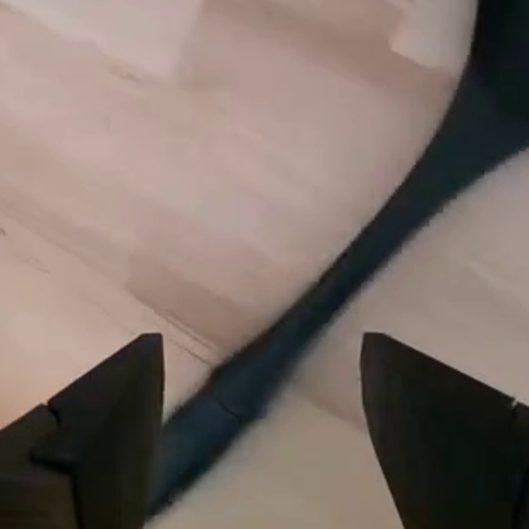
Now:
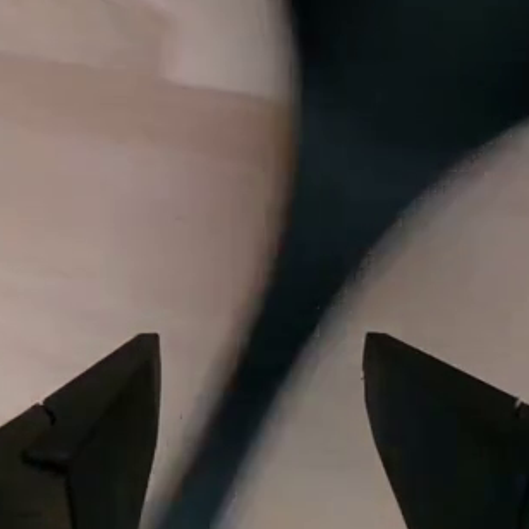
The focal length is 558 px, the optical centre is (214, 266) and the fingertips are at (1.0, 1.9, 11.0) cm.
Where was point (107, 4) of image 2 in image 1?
out of view
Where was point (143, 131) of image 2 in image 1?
[365, 75]
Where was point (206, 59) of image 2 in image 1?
[418, 42]
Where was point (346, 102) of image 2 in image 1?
[492, 84]
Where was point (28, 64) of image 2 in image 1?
[309, 20]
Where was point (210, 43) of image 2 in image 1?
[423, 33]
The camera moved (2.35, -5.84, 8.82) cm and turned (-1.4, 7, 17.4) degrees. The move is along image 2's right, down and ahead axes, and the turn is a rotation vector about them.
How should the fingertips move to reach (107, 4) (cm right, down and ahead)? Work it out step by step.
Same point in image 1: out of view, so can't triangulate
Depth ≈ 12.3 cm
Right of the camera = (x − centre x) × depth / focal length = (107 − 214) × 12.3 / 558 = -2.4 cm
Down from the camera = (y − centre y) × depth / focal length = (4 − 266) × 12.3 / 558 = -5.8 cm
Offset = (right, down, depth) − fingertips = (-2.4, -5.8, 12.3) − (1.0, 1.9, 11.0) = (-3.4, -7.7, 1.3) cm
Is that point where the fingertips would close? no
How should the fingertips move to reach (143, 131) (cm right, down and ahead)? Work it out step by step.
Same point in image 1: (365, 75)
Lens distortion: small
With the camera's turn undone = (365, 75) rotated by (1.4, -7, -17.4) degrees = (231, 38)
Shift in y = 38 − 131 = -93 px
Pixels from centre = 38 − 266 = -228 px
Depth = (focal length × move down − pixels from centre × move ahead) / shift = (558 × (-5.84) − (-228) × 8.82) / (-93) = (-3258.72 − (-2010.96)) / (-93) = -1247.76 / (-93) = 13.4 cm
Right of the camera = (x − centre x) × depth / focal length = (143 − 214) × 13.4 / 558 = -1.7 cm
Down from the camera = (y − centre y) × depth / focal length = (131 − 266) × 13.4 / 558 = -3.2 cm
Offset = (right, down, depth) − fingertips = (-1.7, -3.2, 13.4) − (1.0, 1.9, 11.0) = (-2.7, -5.1, 2.4) cm
Is that point where the fingertips would close? no
